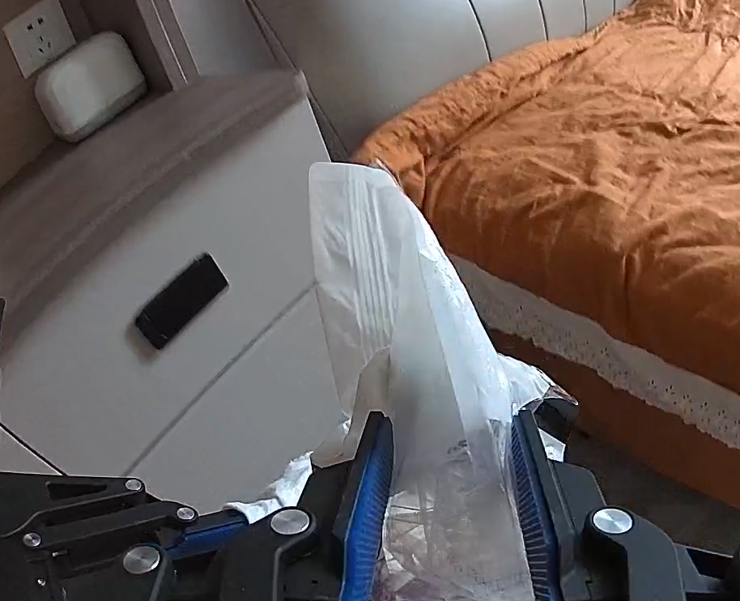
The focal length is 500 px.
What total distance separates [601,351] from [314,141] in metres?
0.404

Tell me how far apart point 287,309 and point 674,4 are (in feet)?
4.050

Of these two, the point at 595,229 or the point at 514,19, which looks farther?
the point at 514,19

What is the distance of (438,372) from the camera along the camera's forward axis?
9.9cm

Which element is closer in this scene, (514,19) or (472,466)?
(472,466)

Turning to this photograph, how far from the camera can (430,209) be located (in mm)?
660

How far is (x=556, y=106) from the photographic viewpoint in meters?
0.713

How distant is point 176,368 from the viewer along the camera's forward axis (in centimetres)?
36.2

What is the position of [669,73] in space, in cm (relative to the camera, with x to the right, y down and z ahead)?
(53.1, -42.7, 72.0)

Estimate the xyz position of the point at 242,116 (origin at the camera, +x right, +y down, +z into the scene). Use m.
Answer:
(-0.090, -0.124, 0.316)

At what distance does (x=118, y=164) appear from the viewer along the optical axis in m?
0.339

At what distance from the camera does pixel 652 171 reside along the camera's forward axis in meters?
0.553

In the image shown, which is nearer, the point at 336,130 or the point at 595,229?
the point at 595,229

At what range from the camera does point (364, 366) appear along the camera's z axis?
115mm

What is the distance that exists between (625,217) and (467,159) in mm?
246

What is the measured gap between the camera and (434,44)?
0.666 meters

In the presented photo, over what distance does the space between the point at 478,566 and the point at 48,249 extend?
30.7 cm
